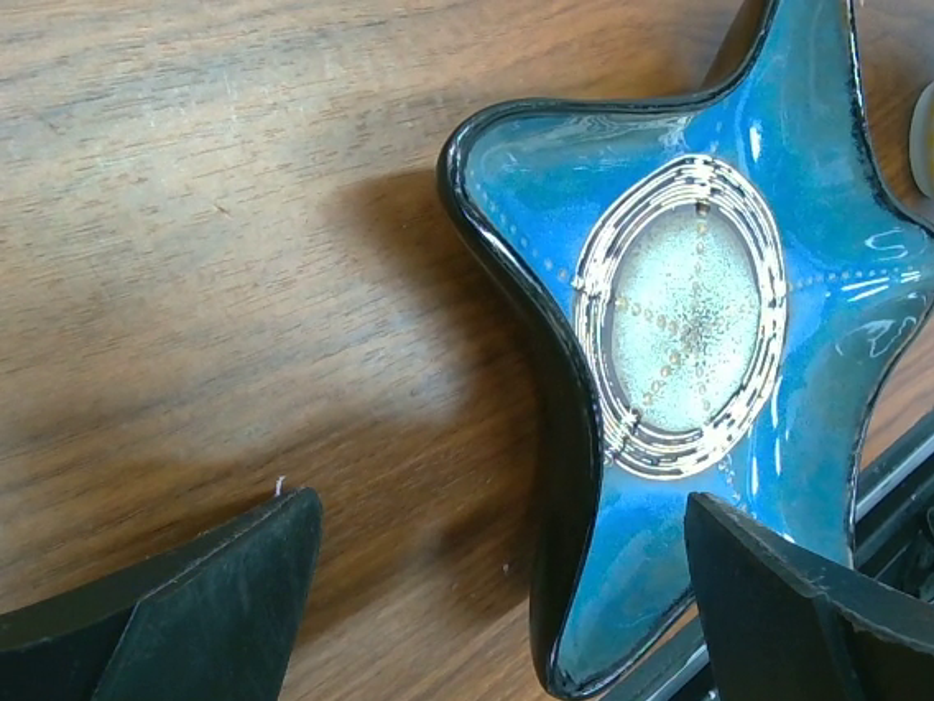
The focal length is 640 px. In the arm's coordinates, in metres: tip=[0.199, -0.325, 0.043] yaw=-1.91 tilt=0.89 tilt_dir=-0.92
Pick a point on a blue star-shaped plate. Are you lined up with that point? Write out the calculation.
Blue star-shaped plate: pixel (721, 280)
Spot straight below the gripper: (438, 476)
Gap right in the image ≈ 0.102 m
Gap up in the image ≈ 0.055 m
Image right, in the arm's axes = (cos(yaw), sin(yaw)) = (cos(-1.91), sin(-1.91)) = (-0.333, -0.943)
Image up, in the arm's axes = (-sin(yaw), cos(yaw)) = (0.943, -0.333)
Move = gap right * image right + gap up * image up = 0.102 * (-0.333, -0.943) + 0.055 * (0.943, -0.333) = (0.018, -0.115) m
Goal = tip + move = (0.199, -0.325) + (0.018, -0.115) = (0.217, -0.440) m
Distance to move = sqrt(0.018^2 + (-0.115)^2) = 0.116 m
Lined up (within 0.02 m)? 0.116 >= 0.02, so no
